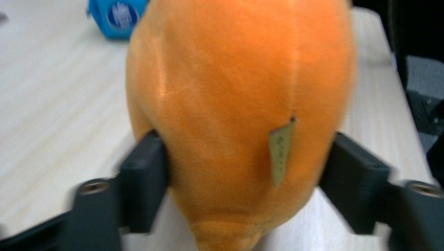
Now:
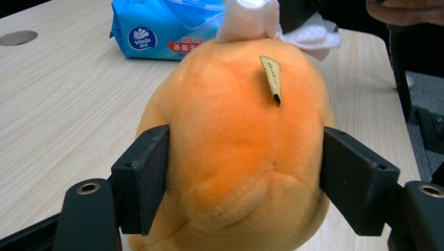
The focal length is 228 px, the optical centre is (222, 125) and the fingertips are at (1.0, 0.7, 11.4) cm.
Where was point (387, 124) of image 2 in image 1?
[386, 100]
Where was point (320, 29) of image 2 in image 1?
out of view
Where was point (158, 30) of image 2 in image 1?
[139, 6]
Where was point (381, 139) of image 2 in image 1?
[381, 114]
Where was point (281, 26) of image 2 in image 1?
out of view
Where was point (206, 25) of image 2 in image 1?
out of view
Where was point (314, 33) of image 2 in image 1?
out of view
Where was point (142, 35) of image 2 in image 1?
[122, 11]
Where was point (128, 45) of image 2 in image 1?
[107, 24]
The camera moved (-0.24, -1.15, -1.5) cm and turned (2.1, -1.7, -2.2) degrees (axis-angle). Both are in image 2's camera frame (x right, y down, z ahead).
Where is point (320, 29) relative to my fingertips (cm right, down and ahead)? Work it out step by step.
Same point in image 1: out of view, so can't triangulate
Estimated depth ~ 13.3 cm
Right of the camera = (x - centre x) * depth / focal length = (320 - 222) * 13.3 / 228 = 5.7 cm
Down from the camera = (y - centre y) * depth / focal length = (29 - 125) * 13.3 / 228 = -5.6 cm
From the fingertips = (right, down, depth) - fingertips = (5.7, -5.6, 13.3) - (1.0, 0.7, 11.4) = (4.7, -6.3, 1.9) cm
If I closed now, would that point be between the fingertips? no
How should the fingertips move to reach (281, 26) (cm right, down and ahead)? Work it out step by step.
Same point in image 1: out of view, so can't triangulate
Estimated depth ~ 12.0 cm
Right of the camera = (x - centre x) * depth / focal length = (281 - 222) * 12.0 / 228 = 3.1 cm
Down from the camera = (y - centre y) * depth / focal length = (26 - 125) * 12.0 / 228 = -5.2 cm
From the fingertips = (right, down, depth) - fingertips = (3.1, -5.2, 12.0) - (1.0, 0.7, 11.4) = (2.1, -5.9, 0.6) cm
If I closed now, would that point be between the fingertips? no
